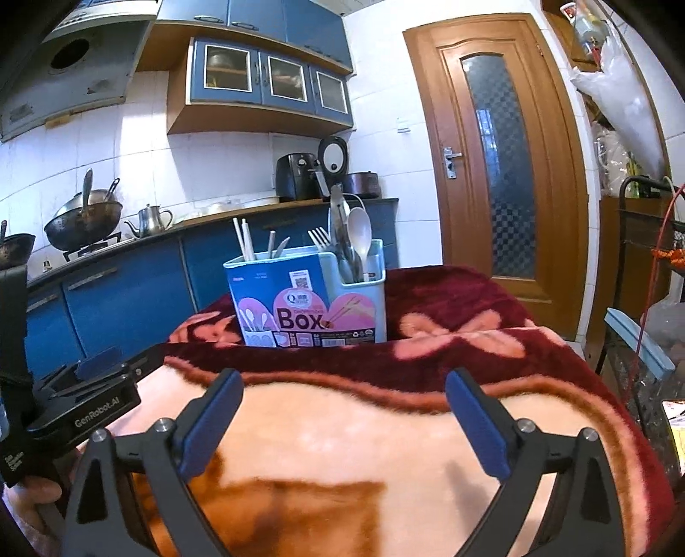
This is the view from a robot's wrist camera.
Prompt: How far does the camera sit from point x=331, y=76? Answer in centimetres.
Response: Maybe 122.4 centimetres.

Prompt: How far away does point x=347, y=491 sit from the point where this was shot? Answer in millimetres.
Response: Around 121 millimetres.

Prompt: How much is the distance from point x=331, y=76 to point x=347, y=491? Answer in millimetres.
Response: Roughly 1869 millimetres.

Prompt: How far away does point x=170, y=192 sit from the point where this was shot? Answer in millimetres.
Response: Its depth is about 957 millimetres.

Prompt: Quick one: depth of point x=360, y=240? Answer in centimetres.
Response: I'd say 30.6 centimetres.

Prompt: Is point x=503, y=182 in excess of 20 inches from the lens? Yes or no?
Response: Yes

